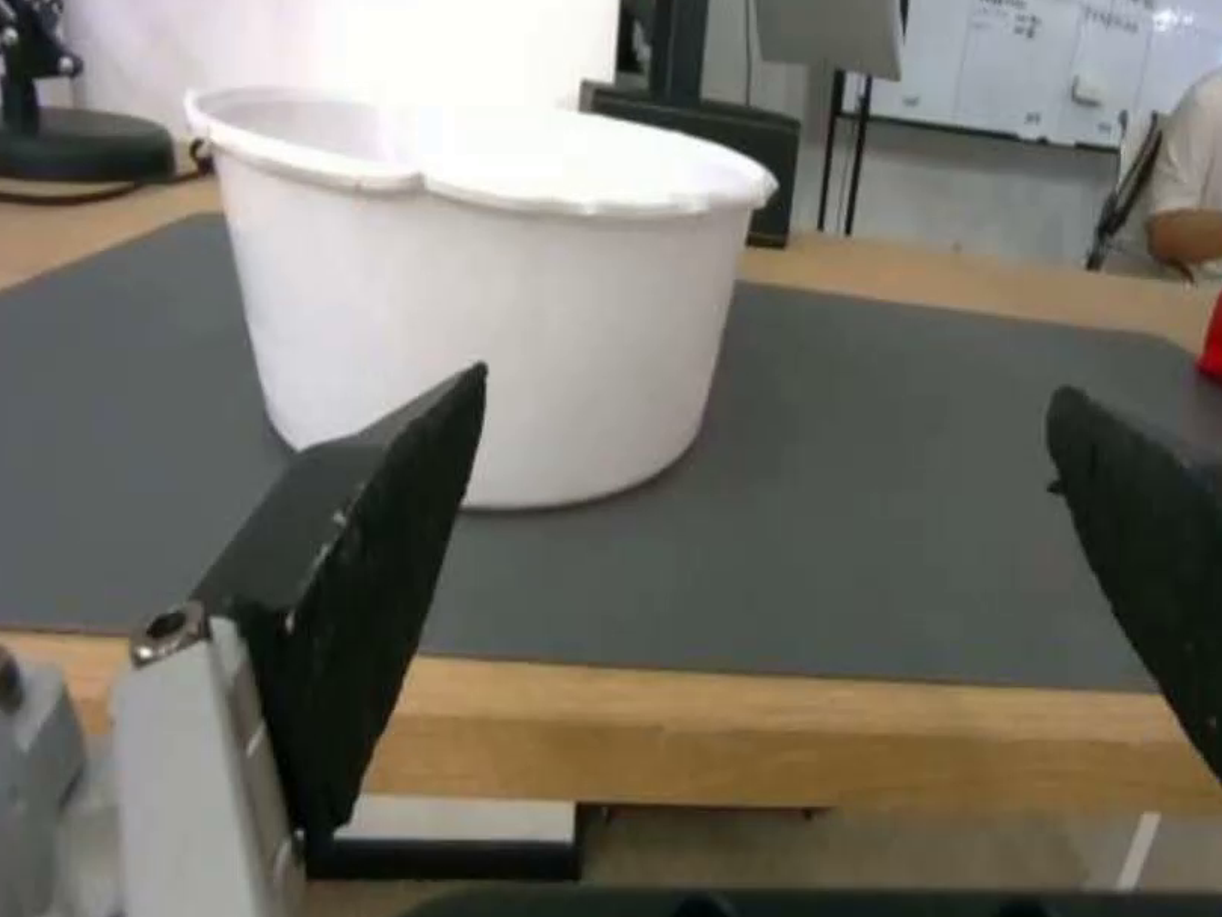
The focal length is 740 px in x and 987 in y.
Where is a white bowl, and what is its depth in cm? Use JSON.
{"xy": [414, 243], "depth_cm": 22.8}
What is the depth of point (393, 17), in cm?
76.1
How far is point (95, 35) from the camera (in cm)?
73.5
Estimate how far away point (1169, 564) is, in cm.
9.6
